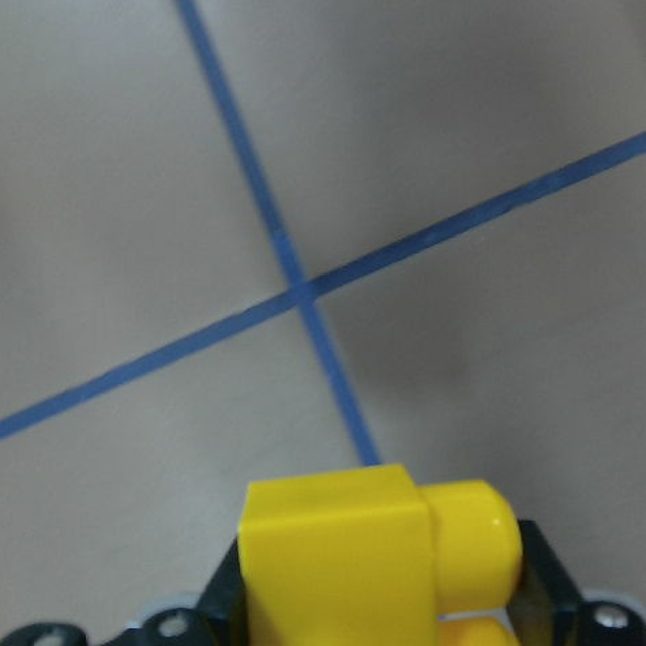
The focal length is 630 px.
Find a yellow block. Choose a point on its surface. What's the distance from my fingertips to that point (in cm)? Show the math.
Where the fingertips would meet: pixel (391, 548), depth ≈ 16.0 cm
Yellow block: pixel (356, 556), depth ≈ 12.3 cm
Ahead = object depth - fingertip depth = 12.3 - 16.0 = -3.7 cm
Right of the fingertips ≈ -1.0 cm
Down from the fingertips ≈ -1.2 cm
Straight-line distance = sqrt(ahead^2 + right^2 + down^2) = sqrt((-3.7)^2 + (-1.0)^2 + (-1.2)^2) = 4.0 cm
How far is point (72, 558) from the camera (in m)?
0.35
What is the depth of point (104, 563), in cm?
34.5
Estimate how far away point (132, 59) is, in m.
0.34
